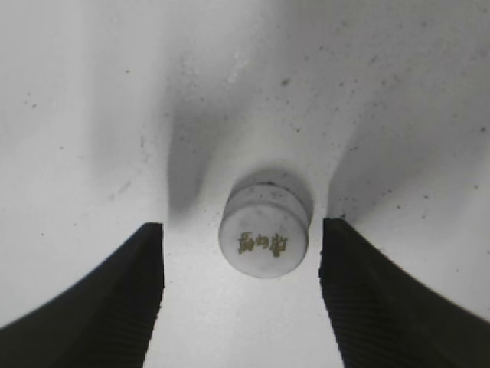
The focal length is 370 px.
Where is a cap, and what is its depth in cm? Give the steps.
Location: (264, 231)
Opposite edges: (263, 183), (263, 277)
Size in pixels = 277 - 183 = 94 px
Real size: about 2.9 cm
Distance = focal length * real size / size in pixels = 370 * 2.9 / 94 = 11.4 cm
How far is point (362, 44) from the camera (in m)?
0.097
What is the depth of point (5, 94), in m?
0.119
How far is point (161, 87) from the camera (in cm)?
11.0
